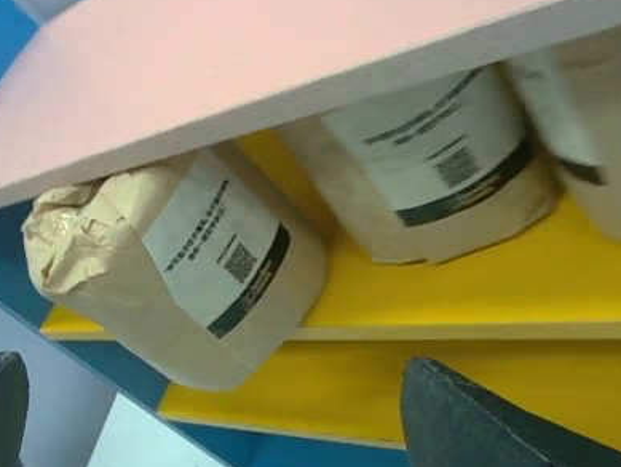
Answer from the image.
Depth to the point at <240, 325>, please.
320 millimetres from the camera.
I need to know which is nearer the camera, the point at <415, 384> or the point at <198, 79>.
Closer: the point at <415, 384>
How far away from the viewer does the point at <310, 7> sit?
Its depth is about 248 millimetres.
What's the straight distance from the point at <310, 7> over to the point at <302, 379>?
roughly 326 millimetres
please estimate depth for the point at <195, 384>
I'd say 346 millimetres.
